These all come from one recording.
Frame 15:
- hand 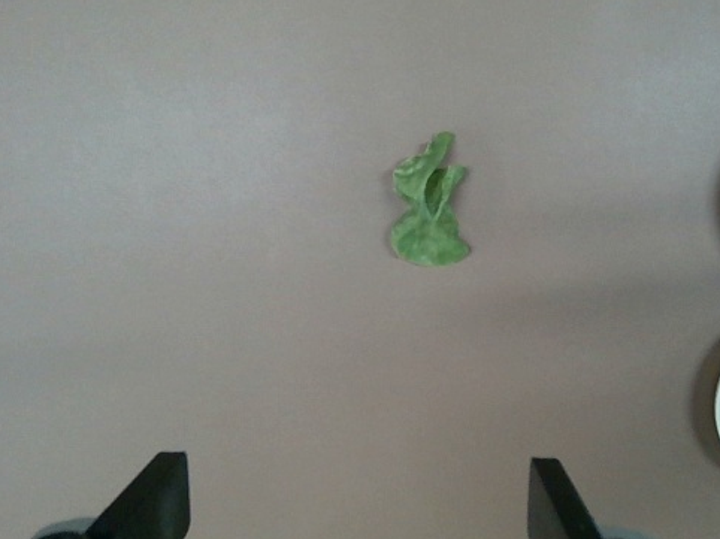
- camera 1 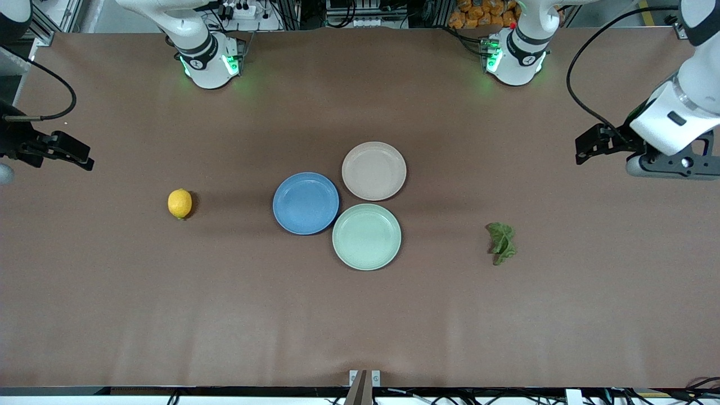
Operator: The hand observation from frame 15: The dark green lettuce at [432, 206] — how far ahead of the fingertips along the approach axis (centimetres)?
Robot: 38.4
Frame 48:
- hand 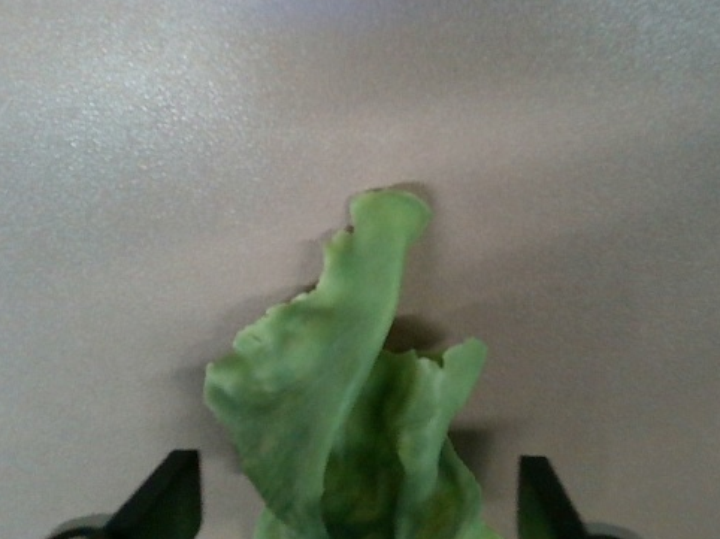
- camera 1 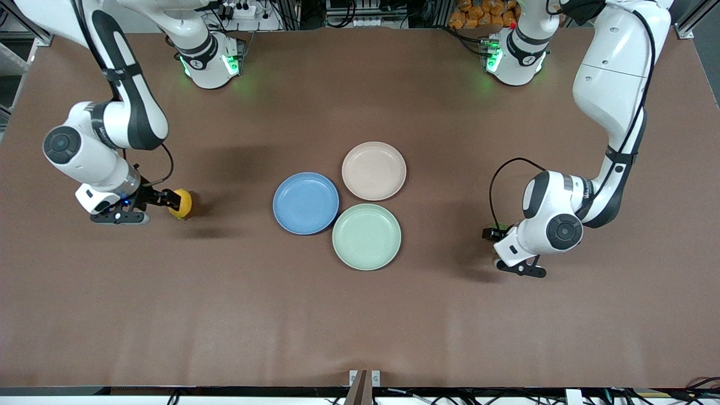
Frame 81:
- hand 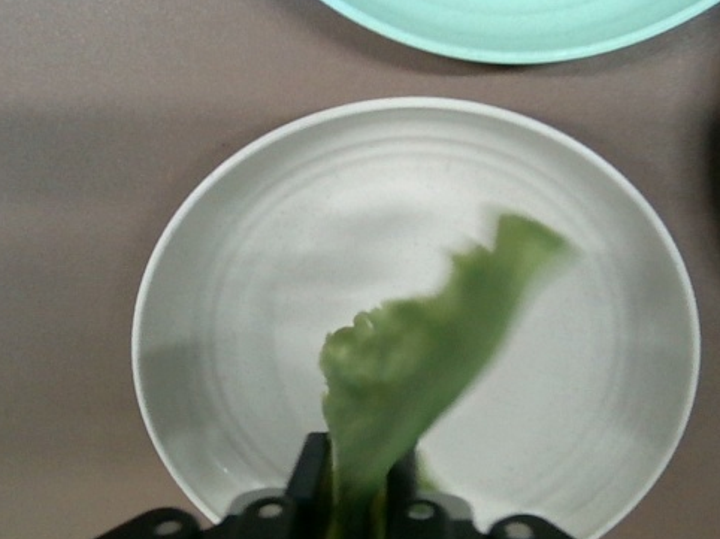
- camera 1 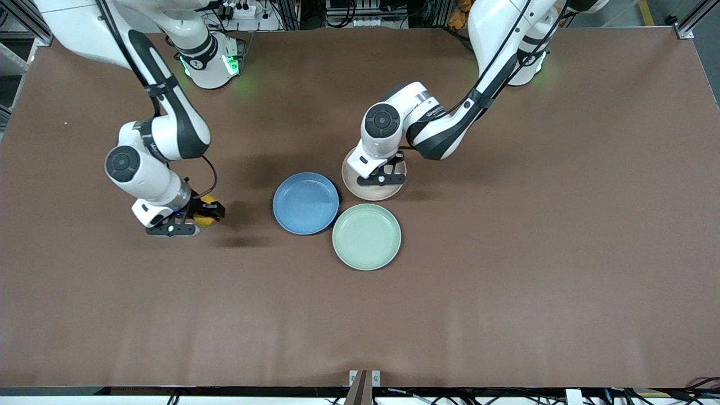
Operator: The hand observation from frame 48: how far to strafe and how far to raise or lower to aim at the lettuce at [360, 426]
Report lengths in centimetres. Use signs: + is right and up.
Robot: [0.2, 2.9]
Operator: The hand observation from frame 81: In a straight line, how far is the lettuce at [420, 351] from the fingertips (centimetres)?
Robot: 4.5
